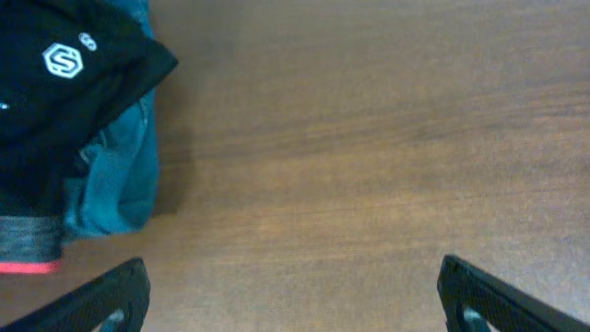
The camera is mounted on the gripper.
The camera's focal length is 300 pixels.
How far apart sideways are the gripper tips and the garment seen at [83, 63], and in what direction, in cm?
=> left: 16.4 cm
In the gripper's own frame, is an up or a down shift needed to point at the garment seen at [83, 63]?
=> up
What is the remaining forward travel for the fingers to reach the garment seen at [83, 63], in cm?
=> 17.0 cm
